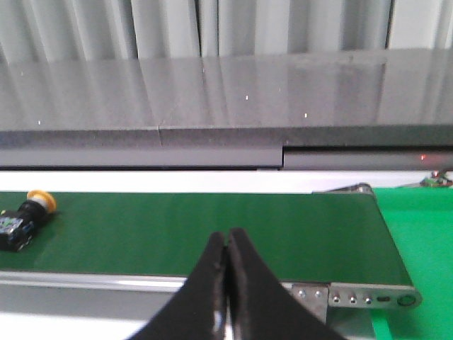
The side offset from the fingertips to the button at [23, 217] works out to 24.0 cm left.
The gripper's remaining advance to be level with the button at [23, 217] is 26.9 cm.
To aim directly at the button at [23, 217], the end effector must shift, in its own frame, down.
